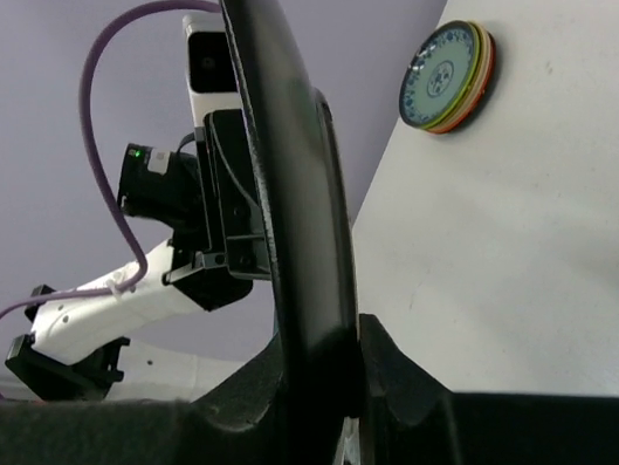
Operator: Let me know the depth of point (475, 144). [mm] Answer in a sentence.
Robot: It's 599 mm away.
Operator: How much distance separates the camera from point (524, 330)? [mm] Tell me briefly.
Robot: Looks like 450 mm.
Operator: Need depth of point (287, 70) from the camera. [mm] Answer in a sentence.
Robot: The depth is 100 mm.
